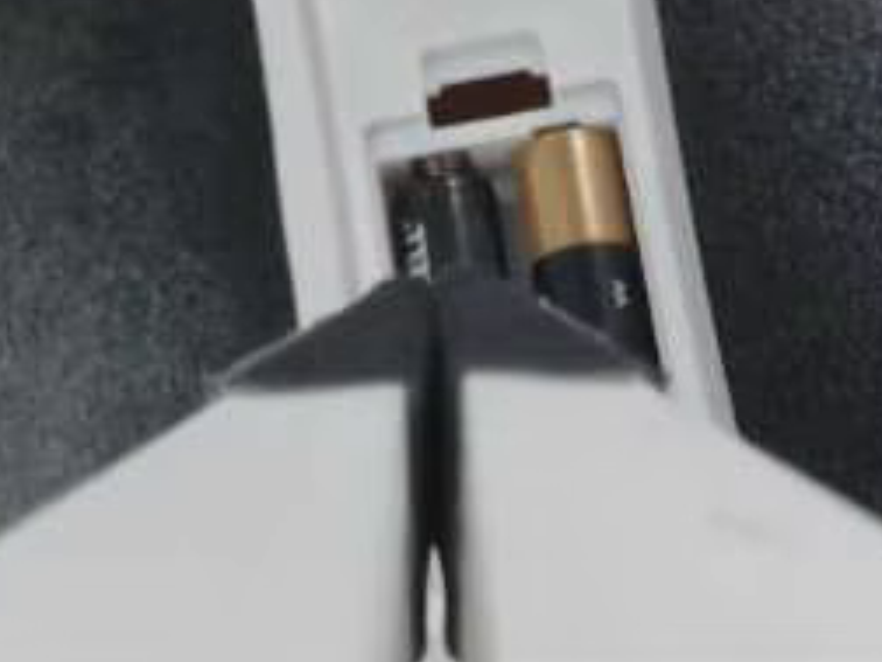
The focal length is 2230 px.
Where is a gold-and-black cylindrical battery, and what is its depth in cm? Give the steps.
Pixel: (575, 204)
Edges: (530, 263), (633, 243)
Span in pixels = √((633 - 530)² + (263 - 243)²) = 105 px
Real span ≈ 1.3 cm
Depth = focal length × real span / span in pixels = 2230 × 1.3 / 105 = 27.6 cm
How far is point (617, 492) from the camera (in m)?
0.08
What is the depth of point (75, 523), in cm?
8.4
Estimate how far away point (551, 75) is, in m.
0.28
